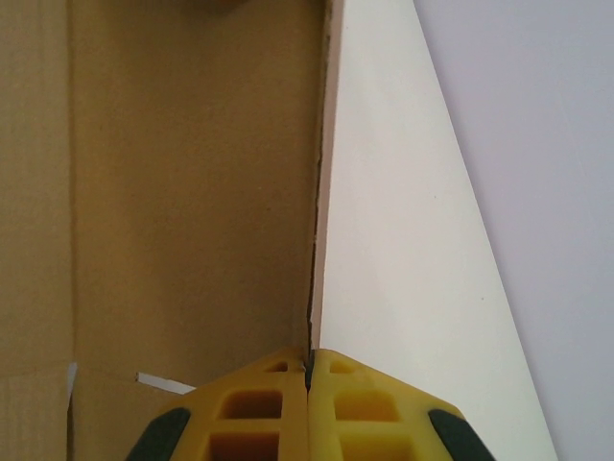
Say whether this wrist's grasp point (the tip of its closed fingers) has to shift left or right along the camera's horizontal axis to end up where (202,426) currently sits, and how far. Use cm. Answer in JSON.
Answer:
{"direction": "left", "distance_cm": 1.8}

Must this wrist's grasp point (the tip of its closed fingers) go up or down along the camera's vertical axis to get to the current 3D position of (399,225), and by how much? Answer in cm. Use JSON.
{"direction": "up", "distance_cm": 4.0}

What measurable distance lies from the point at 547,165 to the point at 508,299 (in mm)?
180

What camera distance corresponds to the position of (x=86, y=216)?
15.0 centimetres

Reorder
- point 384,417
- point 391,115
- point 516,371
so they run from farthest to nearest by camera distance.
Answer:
point 516,371
point 391,115
point 384,417

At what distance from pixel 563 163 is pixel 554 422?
0.345 m

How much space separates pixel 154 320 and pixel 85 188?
0.060m

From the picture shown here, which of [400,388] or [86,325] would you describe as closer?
[400,388]

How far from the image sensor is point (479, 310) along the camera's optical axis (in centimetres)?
43.1

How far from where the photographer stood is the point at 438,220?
40.9 centimetres

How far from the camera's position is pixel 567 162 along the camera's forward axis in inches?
16.65

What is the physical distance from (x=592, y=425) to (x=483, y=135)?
0.394 m

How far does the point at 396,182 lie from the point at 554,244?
23.6 centimetres

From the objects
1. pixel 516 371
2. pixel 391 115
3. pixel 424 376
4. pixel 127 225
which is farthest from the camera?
pixel 516 371

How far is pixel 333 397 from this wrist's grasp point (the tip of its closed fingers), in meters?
0.026

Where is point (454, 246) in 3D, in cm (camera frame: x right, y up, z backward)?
(16.3, -1.8, -42.1)

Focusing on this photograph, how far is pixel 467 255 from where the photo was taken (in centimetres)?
43.9

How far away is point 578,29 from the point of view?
39.3 centimetres

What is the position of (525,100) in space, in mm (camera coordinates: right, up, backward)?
(255, 153, -438)

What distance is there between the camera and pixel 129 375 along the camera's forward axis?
146 mm

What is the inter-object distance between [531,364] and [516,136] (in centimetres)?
30.2

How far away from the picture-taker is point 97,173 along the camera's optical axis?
5.80 inches

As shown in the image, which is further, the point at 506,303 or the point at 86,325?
the point at 506,303

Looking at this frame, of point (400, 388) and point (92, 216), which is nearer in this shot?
point (400, 388)

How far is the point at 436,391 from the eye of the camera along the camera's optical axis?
339 millimetres

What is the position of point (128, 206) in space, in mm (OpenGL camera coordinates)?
(-70, 9, -144)

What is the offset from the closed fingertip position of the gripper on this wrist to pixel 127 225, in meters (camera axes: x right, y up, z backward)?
(-0.072, 0.037, -0.051)
